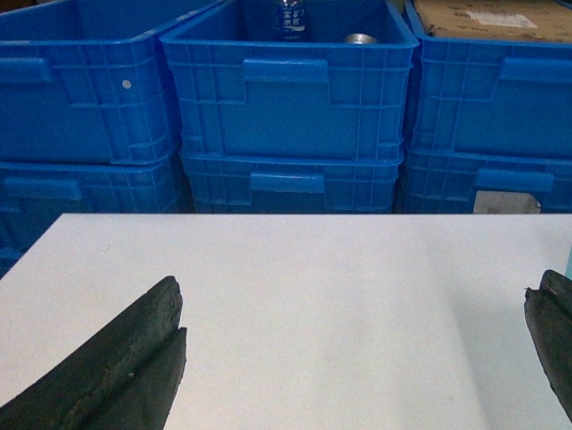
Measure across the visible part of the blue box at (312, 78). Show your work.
Real span: about 28.9 cm
Edge pixels: (175, 77), (405, 79)
Span in the image = sqrt((405 - 175)^2 + (79 - 77)^2) = 230 px
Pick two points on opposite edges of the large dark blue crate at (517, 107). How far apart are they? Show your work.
Real span: about 15.5 cm
Edge pixels: (509, 154), (530, 42)
Span in the image = sqrt((530 - 509)^2 + (154 - 42)^2) = 114 px
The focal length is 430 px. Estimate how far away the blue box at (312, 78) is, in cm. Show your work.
Depth = focal length * real span / span in the image = 430 * 28.9 / 230 = 54.0 cm
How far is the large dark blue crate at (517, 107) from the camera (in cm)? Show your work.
Depth = focal length * real span / span in the image = 430 * 15.5 / 114 = 58.5 cm
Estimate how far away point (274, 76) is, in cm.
51.9
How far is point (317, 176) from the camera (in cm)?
59.4
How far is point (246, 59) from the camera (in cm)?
51.8
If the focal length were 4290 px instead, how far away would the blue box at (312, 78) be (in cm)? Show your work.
Depth = focal length * real span / span in the image = 4290 * 28.9 / 230 = 539.0 cm
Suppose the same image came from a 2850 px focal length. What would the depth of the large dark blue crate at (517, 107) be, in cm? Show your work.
Depth = focal length * real span / span in the image = 2850 * 15.5 / 114 = 387.5 cm
